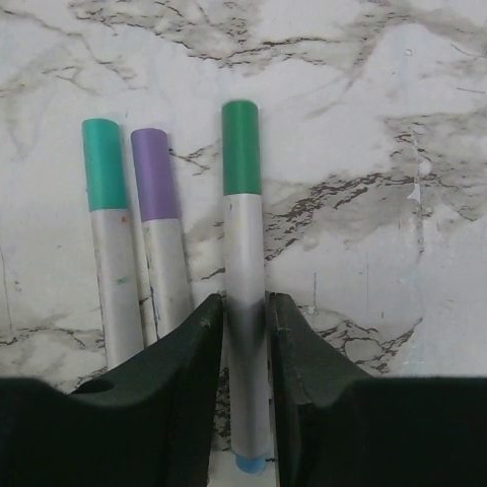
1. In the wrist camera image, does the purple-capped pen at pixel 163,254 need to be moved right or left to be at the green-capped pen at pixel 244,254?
Right.
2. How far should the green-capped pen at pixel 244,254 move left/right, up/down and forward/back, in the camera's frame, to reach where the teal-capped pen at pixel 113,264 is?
4.4 cm to the left, 0.3 cm down and 0.4 cm forward.
